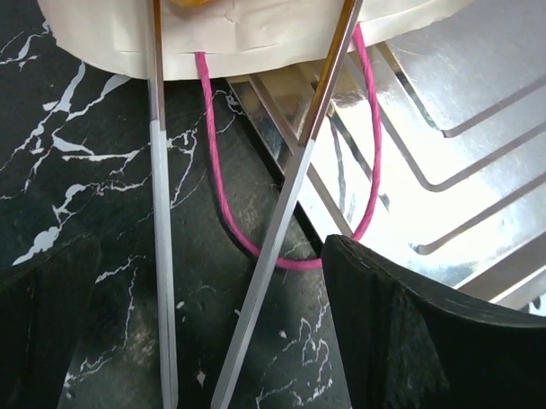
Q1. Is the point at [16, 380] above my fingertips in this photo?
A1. no

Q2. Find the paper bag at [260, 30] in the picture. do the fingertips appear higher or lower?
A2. lower

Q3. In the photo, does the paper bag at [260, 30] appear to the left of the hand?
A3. no

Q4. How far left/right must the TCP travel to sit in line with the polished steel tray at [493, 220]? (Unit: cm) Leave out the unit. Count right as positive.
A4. 14.3

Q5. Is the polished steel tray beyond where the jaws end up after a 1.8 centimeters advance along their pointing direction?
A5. yes

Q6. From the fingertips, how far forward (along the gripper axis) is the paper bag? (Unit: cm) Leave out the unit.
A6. 9.5

